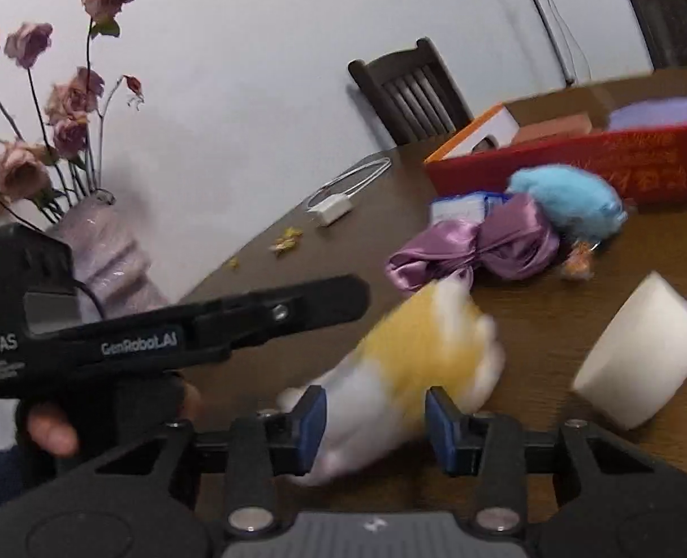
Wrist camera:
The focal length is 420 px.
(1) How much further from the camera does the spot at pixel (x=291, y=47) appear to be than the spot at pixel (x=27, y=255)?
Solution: 74.0 cm
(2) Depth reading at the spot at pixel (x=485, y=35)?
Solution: 148.8 cm
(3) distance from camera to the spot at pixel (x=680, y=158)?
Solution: 22.4 cm
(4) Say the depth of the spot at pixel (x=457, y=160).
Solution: 36.6 cm
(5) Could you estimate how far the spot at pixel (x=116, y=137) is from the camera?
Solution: 65.3 cm
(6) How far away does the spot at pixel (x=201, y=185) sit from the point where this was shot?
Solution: 76.4 cm
